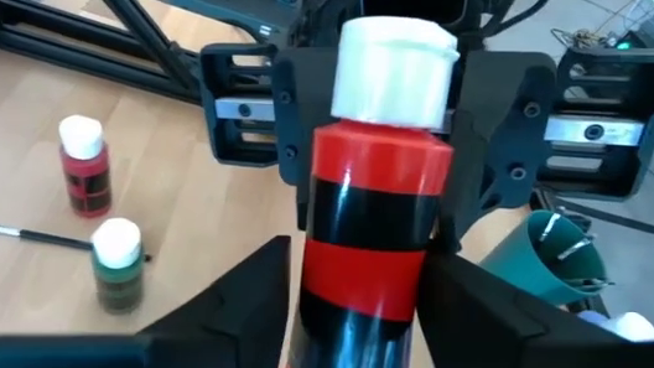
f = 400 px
[request] In a 180-degree rotated copy of this photo, is the gripper to the right of the teal cup?
[reply] yes
[request] An arm moving in from the image's right side grabs the first object it reaches horizontally. Which is it, the red paint bottle at (84, 146) or the teal cup?
[reply] the teal cup
[request] Is the right half of the image free of the red paint bottle at (84, 146)?
[reply] yes
[request] If y coordinates were measured upward from the bottom edge of the photo, which of the teal cup or the red paint bottle at (84, 146) would have the larger y?
[reply] the red paint bottle
